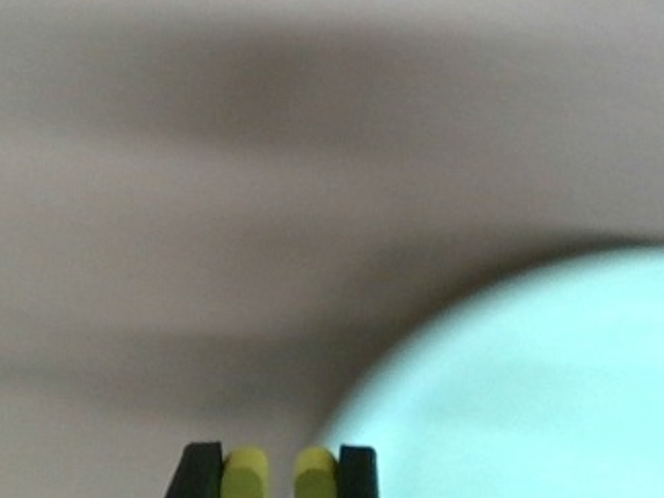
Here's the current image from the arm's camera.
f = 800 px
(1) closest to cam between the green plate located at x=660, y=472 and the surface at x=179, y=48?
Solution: surface at x=179, y=48
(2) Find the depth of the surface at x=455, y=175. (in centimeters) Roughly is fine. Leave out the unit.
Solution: 22
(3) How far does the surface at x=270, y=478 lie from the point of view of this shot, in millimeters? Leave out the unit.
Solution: 251
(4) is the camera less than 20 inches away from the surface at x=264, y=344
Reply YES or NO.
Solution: YES.
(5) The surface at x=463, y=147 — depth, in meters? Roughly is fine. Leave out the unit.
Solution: 0.21
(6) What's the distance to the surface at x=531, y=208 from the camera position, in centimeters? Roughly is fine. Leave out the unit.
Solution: 22
